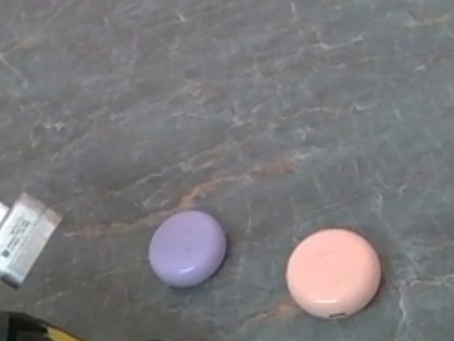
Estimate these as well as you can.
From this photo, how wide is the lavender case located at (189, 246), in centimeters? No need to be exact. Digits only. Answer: 5
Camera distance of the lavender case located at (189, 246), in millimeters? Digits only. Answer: 431
